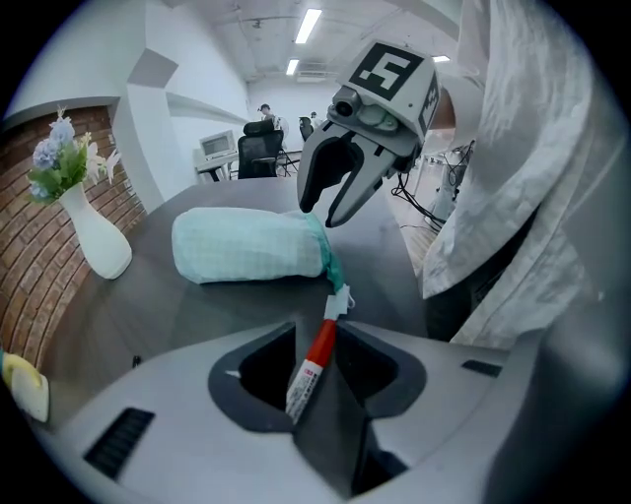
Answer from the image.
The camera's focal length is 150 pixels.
If I'm looking through this camera, how far away is the red pen near (317, 349)?
Answer:
0.109 m
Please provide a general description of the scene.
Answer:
A dark table holds a soft, pale teal pouch and a vase of flowers, while a red and white pen-like object lies between the jaws of the gripper in the foreground. A second gripper bearing a black and white square marker is held above the table by a person in light-coloured clothing. The background shows an office-like room with a brick wall section, a black office chair and ceiling lights.
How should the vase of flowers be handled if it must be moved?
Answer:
It should be gripped gently but securely around its body and kept upright so that it does not tip over.
camera distance: the point at (321, 362) less than the point at (327, 125)? Return a boolean.
Answer:
True
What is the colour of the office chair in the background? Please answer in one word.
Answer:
Black
